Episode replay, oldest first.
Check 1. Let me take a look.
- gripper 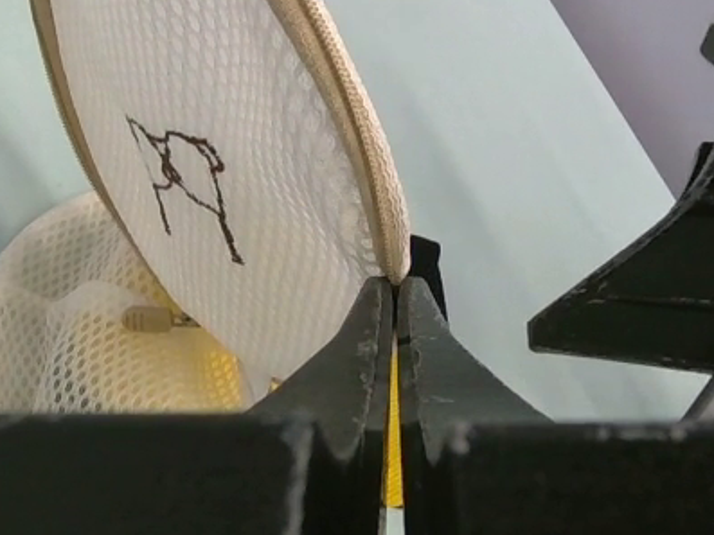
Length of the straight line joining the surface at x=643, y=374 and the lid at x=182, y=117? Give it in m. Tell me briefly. ~0.441m
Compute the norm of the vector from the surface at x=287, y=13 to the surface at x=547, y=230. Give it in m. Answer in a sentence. I get 0.417m.
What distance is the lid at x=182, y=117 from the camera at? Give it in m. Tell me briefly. 0.183m, roughly.
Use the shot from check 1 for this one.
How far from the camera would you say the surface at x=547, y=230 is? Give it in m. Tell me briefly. Depth: 0.520m.
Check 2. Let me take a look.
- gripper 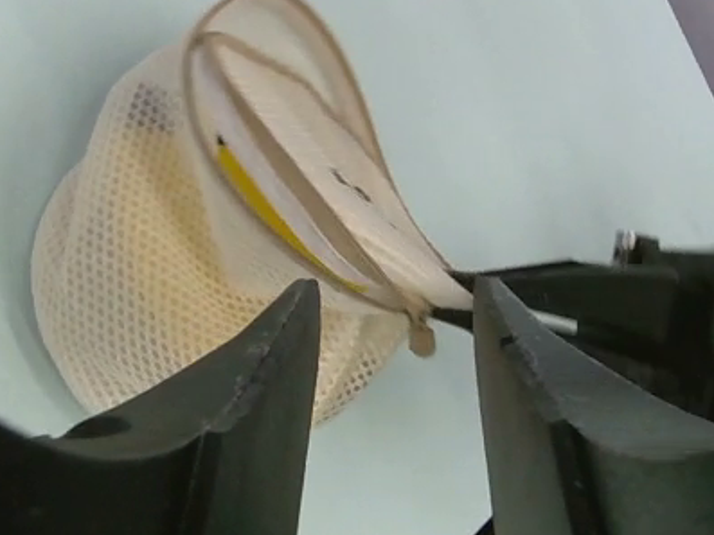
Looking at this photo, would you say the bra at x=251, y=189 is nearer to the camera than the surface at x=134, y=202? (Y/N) Y
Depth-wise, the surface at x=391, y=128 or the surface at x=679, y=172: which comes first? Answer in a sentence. The surface at x=391, y=128 is closest.
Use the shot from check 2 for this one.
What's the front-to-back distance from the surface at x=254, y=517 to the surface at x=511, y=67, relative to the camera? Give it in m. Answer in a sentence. My estimate is 0.403m.
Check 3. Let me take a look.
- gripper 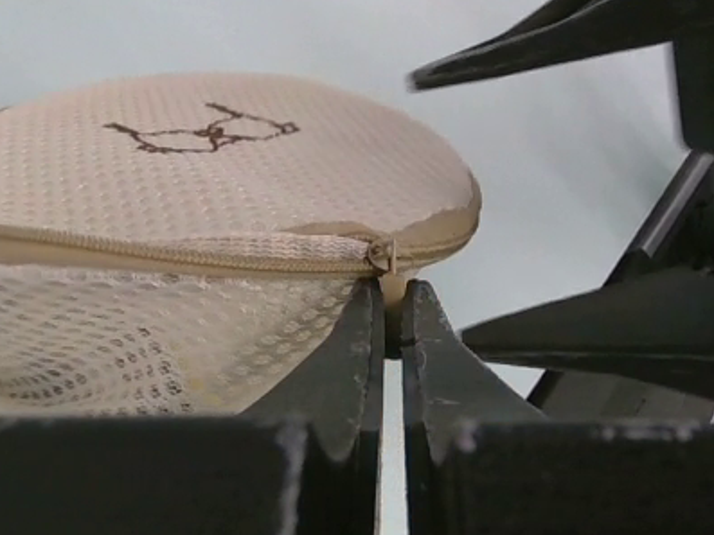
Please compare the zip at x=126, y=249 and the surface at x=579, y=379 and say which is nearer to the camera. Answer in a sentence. That's the zip at x=126, y=249.
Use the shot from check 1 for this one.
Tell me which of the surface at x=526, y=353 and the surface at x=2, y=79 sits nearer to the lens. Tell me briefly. Going with the surface at x=2, y=79.
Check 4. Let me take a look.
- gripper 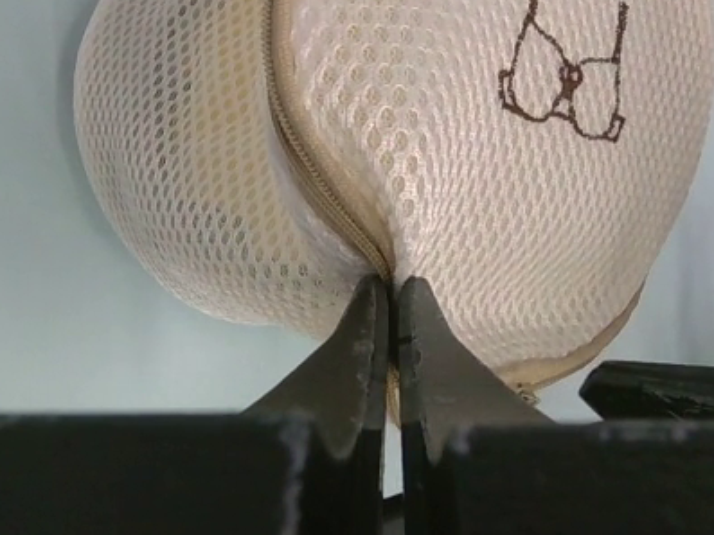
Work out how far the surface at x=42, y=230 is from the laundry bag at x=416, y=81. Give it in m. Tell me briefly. Roughly 0.166m.
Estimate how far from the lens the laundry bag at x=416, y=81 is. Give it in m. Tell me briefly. Close to 0.138m.
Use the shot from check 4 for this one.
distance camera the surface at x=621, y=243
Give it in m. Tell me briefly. Estimated at 0.187m.
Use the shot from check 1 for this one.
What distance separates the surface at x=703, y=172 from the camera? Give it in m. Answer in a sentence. It's 0.244m away.
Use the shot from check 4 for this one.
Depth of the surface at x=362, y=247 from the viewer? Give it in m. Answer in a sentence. I'd say 0.138m.
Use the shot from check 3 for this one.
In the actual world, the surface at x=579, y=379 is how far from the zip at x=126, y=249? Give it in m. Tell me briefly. Approximately 0.372m.
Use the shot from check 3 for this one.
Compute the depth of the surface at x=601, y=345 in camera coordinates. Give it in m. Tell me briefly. Roughly 0.163m.
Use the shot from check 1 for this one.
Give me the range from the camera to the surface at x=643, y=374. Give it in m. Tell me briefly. Maybe 0.520m.
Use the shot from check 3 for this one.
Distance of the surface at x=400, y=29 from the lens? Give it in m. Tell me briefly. Maybe 0.457m.
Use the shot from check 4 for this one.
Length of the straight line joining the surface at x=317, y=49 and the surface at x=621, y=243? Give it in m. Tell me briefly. 0.106m or so.
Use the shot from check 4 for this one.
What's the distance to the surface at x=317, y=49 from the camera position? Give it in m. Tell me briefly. Somewhere near 0.127m.
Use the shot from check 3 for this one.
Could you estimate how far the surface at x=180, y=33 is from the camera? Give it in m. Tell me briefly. About 0.387m.
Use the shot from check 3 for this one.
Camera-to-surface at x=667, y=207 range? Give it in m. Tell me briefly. 0.534m from the camera.
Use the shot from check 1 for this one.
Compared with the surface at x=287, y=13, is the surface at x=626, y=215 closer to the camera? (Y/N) N
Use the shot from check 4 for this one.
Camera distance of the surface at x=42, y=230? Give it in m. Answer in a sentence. It's about 0.249m away.
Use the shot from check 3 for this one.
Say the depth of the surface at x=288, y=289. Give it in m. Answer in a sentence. That's 0.142m.
